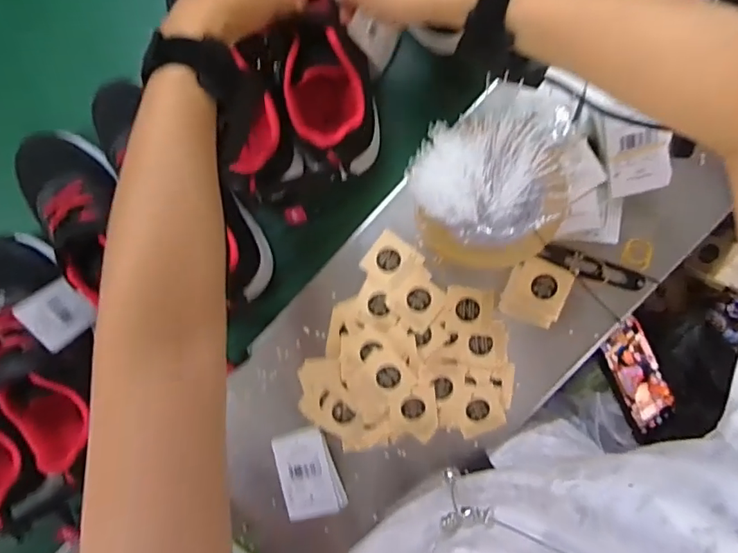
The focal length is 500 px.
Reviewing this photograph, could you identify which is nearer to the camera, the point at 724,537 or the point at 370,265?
the point at 724,537

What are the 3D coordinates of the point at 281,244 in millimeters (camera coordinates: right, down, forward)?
(-90, -32, 507)

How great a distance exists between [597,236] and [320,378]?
0.288m

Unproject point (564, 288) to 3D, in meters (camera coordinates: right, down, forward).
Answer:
(0.173, 0.011, 0.437)

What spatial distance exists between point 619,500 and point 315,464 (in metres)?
0.307

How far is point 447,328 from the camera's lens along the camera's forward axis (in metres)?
0.465

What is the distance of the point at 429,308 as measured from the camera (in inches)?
18.34

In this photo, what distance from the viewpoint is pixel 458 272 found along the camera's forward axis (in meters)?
0.475

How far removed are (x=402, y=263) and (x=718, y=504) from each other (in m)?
0.307

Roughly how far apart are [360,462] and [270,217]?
0.261 m

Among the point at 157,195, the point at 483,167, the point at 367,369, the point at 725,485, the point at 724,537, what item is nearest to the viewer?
the point at 724,537

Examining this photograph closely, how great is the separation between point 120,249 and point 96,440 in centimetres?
9.8

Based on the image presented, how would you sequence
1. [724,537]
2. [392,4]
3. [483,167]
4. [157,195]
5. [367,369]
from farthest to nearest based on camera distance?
[367,369] → [392,4] → [483,167] → [157,195] → [724,537]

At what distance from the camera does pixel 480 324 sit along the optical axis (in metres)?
0.465

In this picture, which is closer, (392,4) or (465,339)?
(392,4)

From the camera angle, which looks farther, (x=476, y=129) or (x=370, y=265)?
(x=370, y=265)

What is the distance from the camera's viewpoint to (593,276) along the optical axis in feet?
1.515

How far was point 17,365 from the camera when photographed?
0.444 meters

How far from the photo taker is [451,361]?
0.466m

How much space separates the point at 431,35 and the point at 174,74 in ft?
0.926

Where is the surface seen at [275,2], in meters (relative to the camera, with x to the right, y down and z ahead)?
(-0.069, -0.204, 0.370)

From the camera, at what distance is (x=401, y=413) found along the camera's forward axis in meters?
0.467

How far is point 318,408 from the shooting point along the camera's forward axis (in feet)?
1.543
